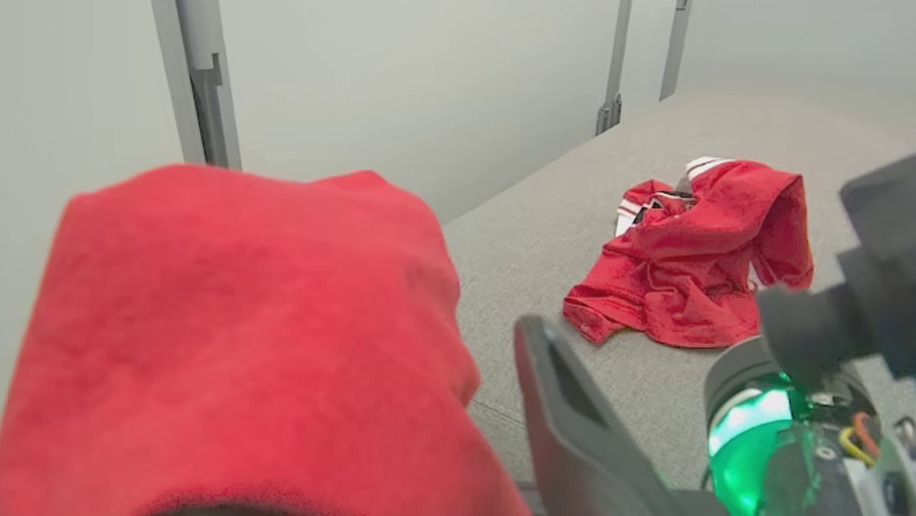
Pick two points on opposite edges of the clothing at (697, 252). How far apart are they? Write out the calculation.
Real span ~ 15.6 cm
Edges: (604, 248), (812, 257)
Span in the image = sqrt((812 - 604)**2 + (257 - 248)**2) = 208 px
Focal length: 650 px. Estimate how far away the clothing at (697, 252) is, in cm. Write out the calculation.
Distance from the camera = focal length * real span / span in the image = 650 * 15.6 / 208 = 48.8 cm
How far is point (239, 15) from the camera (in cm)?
70.4
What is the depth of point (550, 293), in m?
0.545
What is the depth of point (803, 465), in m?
0.148
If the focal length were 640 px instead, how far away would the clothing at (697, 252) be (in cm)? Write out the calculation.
Distance from the camera = focal length * real span / span in the image = 640 * 15.6 / 208 = 48.0 cm
